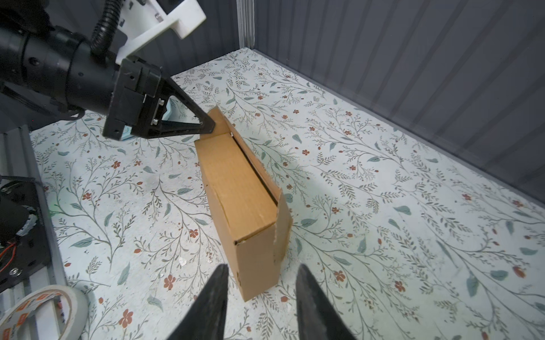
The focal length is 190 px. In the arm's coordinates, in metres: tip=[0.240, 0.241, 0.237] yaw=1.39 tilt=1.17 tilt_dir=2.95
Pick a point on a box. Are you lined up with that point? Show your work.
Box: at (244, 200)
Spot straight below the gripper: (260, 318)
Error right in the picture ~ -0.019 m
Error up in the picture ~ 0.075 m
Picture right, in the arm's axes = (cos(yaw), sin(yaw)) = (cos(1.39), sin(1.39)) = (0.180, 0.984)
Picture up, in the arm's axes = (-sin(yaw), cos(yaw)) = (-0.984, 0.180)
Move = error right * picture right + error up * picture up = -0.019 * (0.180, 0.984) + 0.075 * (-0.984, 0.180) = (-0.077, -0.005) m
New position = tip + move = (0.240, 0.241) + (-0.077, -0.005) = (0.163, 0.236) m
Length of the move = sqrt((-0.077)**2 + (-0.005)**2) = 0.077 m
Lined up (within 0.02 m)? 0.077 >= 0.02, so no
